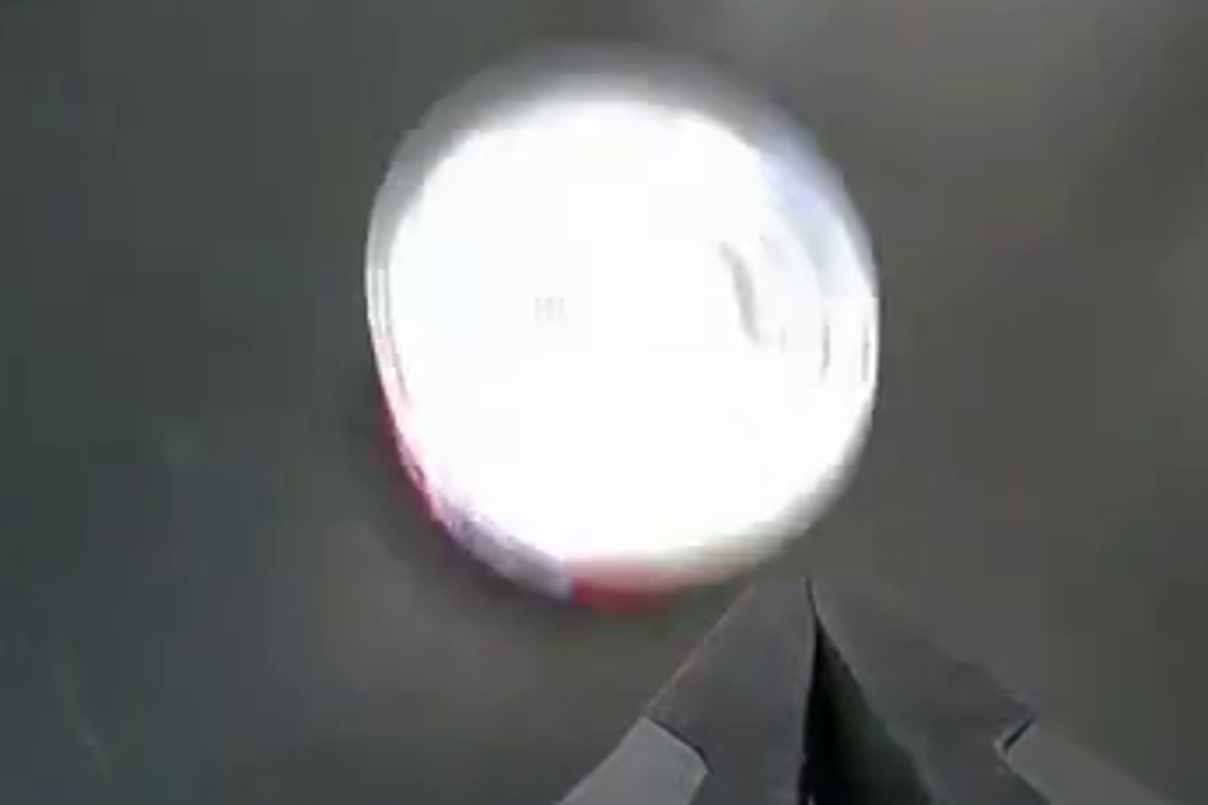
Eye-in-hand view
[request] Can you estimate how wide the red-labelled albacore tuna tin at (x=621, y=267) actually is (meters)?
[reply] 0.097 m
